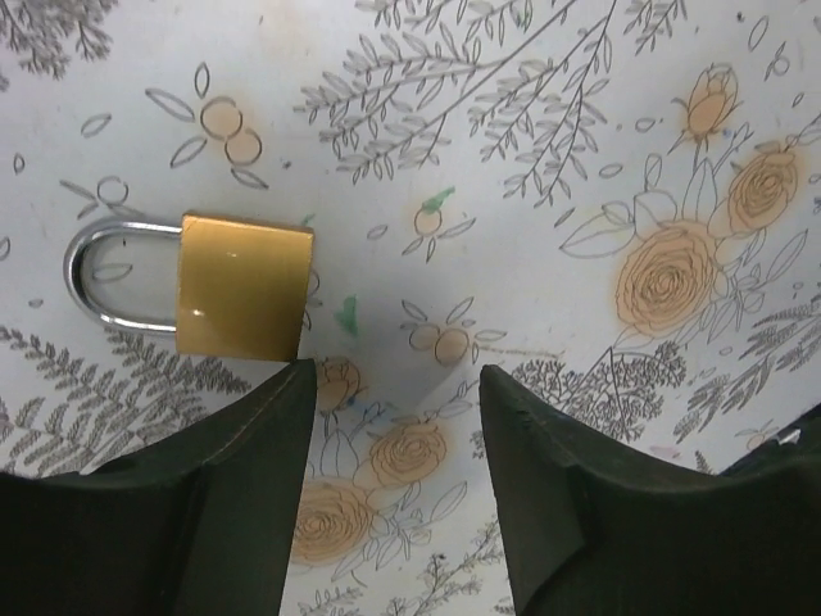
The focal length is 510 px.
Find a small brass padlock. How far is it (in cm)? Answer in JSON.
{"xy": [244, 270], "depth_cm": 12.7}
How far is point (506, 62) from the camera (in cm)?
12.8
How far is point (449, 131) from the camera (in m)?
0.132
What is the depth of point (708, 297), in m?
0.176
